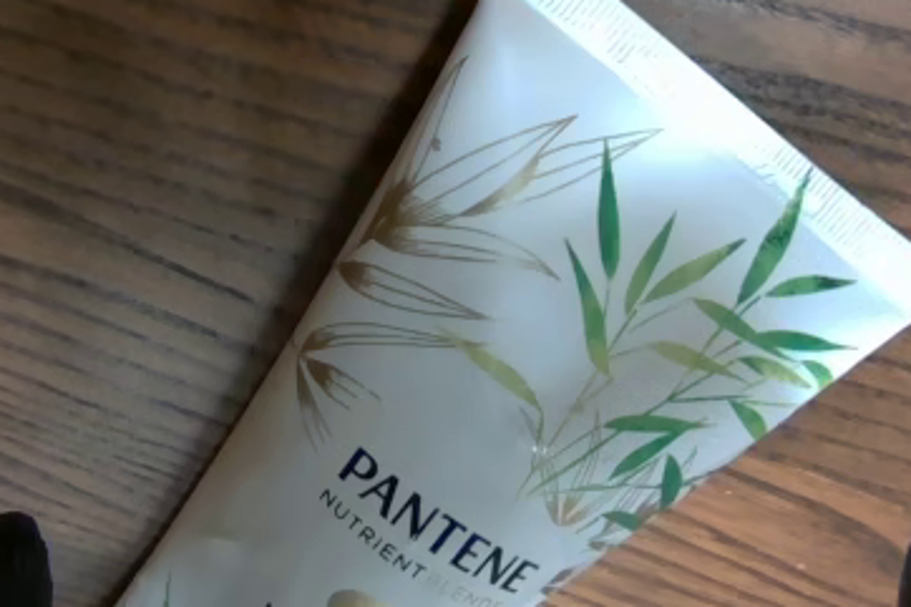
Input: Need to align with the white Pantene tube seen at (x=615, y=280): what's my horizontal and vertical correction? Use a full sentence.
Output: To center the white Pantene tube seen at (x=615, y=280) on the tool axis, the gripper moves 2.2 centimetres right and 2.3 centimetres up.
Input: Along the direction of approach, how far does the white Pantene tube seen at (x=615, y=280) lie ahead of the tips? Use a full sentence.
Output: For the fingertips to be even with the white Pantene tube seen at (x=615, y=280), the arm must advance 2.7 centimetres.
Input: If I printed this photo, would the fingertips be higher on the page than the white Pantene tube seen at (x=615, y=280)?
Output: No.
